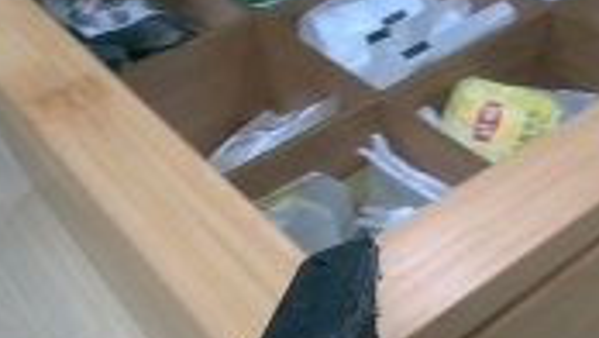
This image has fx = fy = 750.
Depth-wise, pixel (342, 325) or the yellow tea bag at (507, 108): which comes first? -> pixel (342, 325)
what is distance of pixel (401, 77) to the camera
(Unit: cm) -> approx. 22 cm
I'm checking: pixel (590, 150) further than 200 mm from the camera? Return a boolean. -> false
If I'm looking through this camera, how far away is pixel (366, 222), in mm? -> approx. 203 mm
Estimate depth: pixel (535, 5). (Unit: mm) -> approx. 238 mm
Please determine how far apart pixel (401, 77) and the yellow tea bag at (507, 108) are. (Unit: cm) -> approx. 3 cm
